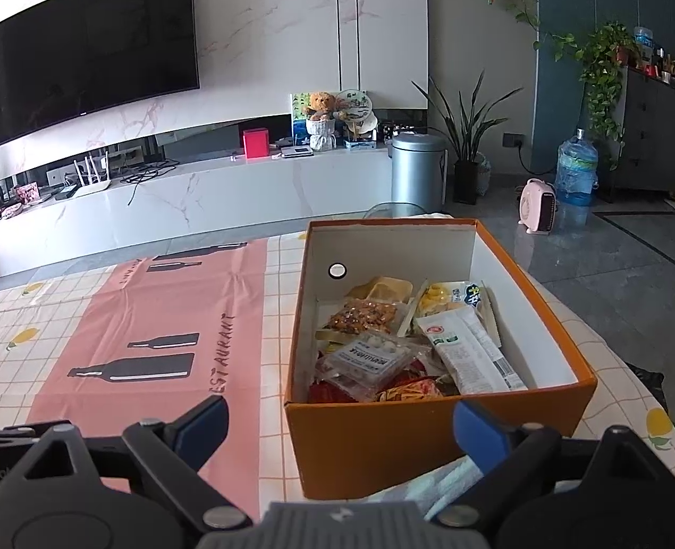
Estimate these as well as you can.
Between pixel <453, 90> and pixel <220, 293>, how far is it? Measure in meters. Format: JSON
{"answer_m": 2.03}
Answer this for the image: the orange box at <434, 444> closer to the camera than pixel <638, 105>? Format: JSON
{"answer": true}
Is pixel <453, 90> at a shallower depth than pixel <219, 50>? Format: JSON
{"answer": false}
What depth would a depth sensor at the camera report for pixel <32, 179>? Measure in meters. Format: JSON
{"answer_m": 1.74}
How far from the camera would you say pixel <109, 414> is? Measure in meters. Format: JSON
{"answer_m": 0.36}
Please tell me the depth of pixel <480, 152> as seen from the camera. Measure in meters. Format: JSON
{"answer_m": 2.17}
Please report the distance between the lens and pixel <220, 293>. Measure in meters. Format: JSON
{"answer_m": 0.57}
Distance from the orange box at <434, 444> to pixel <109, 414>? Measure in meters. Format: JSON
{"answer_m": 0.34}
